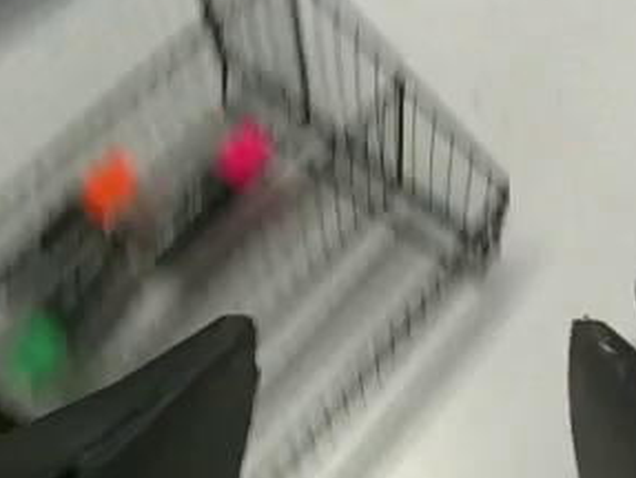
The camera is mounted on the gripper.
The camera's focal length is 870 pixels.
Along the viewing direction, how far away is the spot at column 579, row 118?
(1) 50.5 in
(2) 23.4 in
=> (2)
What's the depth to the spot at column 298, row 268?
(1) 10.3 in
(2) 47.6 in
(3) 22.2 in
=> (3)
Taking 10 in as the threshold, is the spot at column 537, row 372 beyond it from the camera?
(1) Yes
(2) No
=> (1)
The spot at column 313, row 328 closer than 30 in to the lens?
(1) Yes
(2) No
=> (1)
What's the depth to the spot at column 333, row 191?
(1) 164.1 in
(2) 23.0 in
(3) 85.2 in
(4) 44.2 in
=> (2)
